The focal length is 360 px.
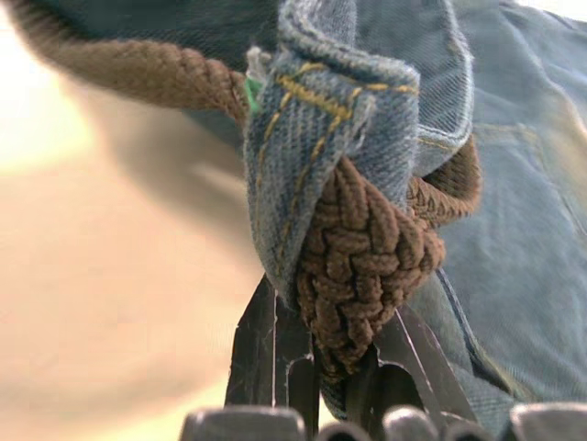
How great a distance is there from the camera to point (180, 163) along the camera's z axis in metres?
0.140

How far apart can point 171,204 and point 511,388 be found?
15.3 cm

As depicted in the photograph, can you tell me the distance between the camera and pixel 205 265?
0.129 metres

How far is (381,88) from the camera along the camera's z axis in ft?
0.182

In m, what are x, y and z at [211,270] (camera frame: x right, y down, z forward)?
(-0.029, 0.019, 0.129)

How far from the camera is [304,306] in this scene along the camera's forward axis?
0.063 metres

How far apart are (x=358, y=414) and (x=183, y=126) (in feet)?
0.403

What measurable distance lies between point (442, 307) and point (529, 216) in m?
0.089

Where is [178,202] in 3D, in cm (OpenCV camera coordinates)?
(-4.3, -0.6, 13.5)

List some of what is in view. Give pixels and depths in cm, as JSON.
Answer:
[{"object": "stitched denim strip", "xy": [311, 138], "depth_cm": 5.5}, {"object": "braided belt", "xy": [357, 249], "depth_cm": 5.7}]

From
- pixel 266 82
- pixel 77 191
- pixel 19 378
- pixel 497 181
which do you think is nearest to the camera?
pixel 266 82

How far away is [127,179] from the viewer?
0.131 metres

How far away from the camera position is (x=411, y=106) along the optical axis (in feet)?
0.190

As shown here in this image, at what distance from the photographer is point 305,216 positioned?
5.7 cm

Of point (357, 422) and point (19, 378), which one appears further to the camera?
point (19, 378)

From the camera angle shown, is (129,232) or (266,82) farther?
(129,232)

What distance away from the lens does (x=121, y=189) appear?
12.9 cm

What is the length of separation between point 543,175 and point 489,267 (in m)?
0.090
